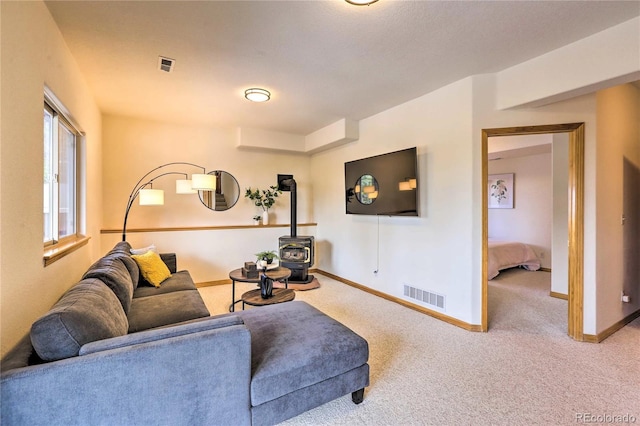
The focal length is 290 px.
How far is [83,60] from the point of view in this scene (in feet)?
8.63

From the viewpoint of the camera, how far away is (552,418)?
5.83 ft

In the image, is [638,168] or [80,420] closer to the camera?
[80,420]

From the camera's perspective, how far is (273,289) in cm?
332

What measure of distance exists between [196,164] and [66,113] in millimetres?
2406

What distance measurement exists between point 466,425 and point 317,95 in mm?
3342

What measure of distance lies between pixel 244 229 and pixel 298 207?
1220 millimetres

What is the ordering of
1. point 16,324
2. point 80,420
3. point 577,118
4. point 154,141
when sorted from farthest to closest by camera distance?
point 154,141 → point 577,118 → point 16,324 → point 80,420

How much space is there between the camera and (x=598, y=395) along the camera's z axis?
1.99m

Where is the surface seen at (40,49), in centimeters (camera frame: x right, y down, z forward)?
(-174, -102, 181)

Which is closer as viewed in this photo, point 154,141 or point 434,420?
point 434,420

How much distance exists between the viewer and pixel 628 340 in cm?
278

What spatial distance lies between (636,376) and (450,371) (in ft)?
4.51

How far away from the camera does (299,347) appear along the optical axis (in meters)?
1.74

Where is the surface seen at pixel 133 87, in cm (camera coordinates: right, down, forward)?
(-208, -140, 325)

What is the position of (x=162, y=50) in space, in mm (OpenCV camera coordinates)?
(-1338, -1380, 2475)

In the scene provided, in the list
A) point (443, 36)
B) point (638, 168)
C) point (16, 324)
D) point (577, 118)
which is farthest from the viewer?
point (638, 168)

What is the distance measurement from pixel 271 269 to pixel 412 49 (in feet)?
9.08

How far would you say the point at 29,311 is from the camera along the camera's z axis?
1.62m

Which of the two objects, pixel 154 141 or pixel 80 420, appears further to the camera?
pixel 154 141

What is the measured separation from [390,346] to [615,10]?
301 centimetres

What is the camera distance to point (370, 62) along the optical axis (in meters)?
2.71

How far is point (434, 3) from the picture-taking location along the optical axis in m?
1.91
